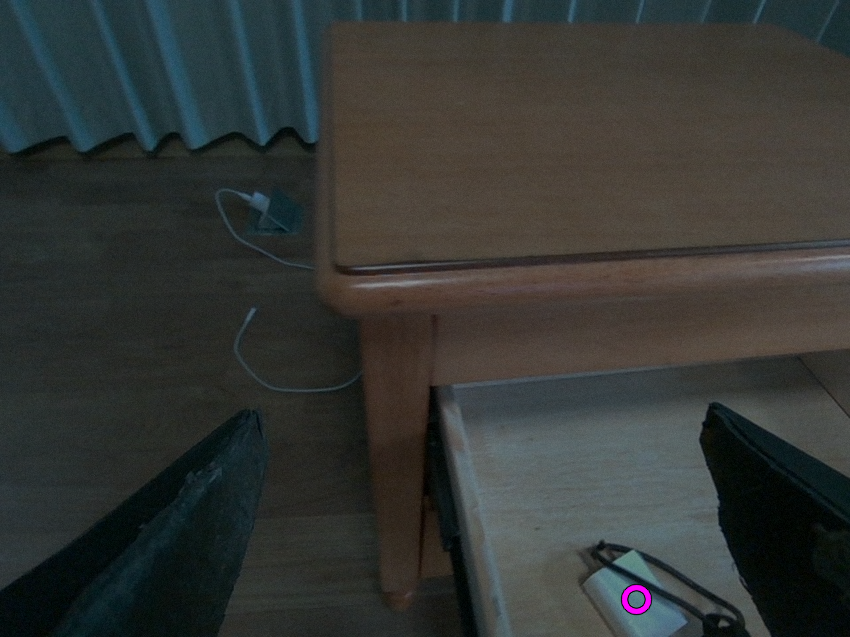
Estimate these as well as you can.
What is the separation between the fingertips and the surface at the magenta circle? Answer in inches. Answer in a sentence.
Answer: The distance separating the surface at the magenta circle from the fingertips is 10.9 in.
